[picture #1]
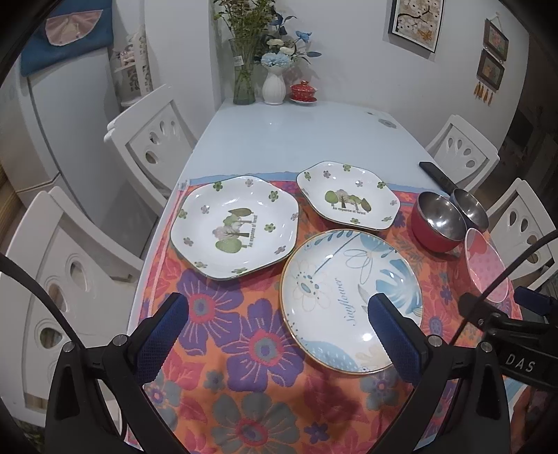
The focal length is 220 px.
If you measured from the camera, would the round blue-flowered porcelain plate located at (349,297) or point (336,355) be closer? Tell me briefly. Point (336,355), I think.
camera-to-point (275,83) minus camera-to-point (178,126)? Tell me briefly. Something like 9.0 cm.
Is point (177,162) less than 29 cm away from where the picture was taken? No.
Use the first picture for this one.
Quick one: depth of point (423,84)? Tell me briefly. Approximately 66.9 cm.
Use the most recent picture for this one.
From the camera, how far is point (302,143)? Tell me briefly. 53.0 cm, roughly.
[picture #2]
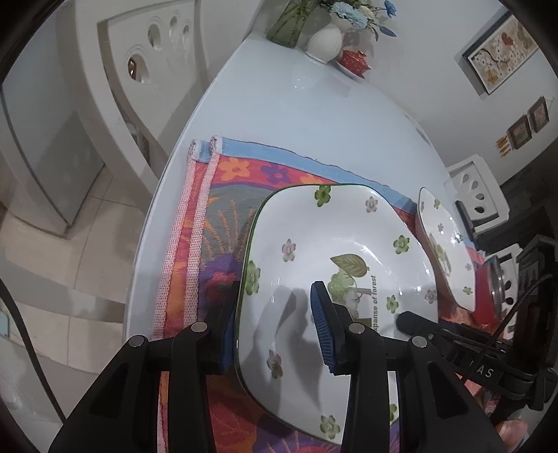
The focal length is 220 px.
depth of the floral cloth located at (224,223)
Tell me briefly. 13.8 cm, roughly.
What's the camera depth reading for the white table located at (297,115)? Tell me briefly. 25.1 cm, roughly.
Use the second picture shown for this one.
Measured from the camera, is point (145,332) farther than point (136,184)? No.
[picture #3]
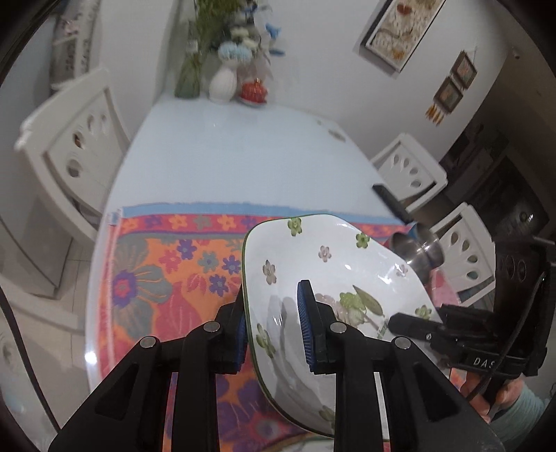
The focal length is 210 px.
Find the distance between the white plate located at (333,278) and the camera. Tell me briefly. Roughly 17.3 cm from the viewpoint.
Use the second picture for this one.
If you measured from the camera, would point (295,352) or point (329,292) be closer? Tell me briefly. Looks like point (295,352).
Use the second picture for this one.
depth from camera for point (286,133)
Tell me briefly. I'd estimate 22.0 cm.
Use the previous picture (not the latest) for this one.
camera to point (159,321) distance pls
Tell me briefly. The camera is 10.0 cm from point (159,321).
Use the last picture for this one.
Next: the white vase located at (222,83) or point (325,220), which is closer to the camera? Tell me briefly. The closer one is point (325,220).
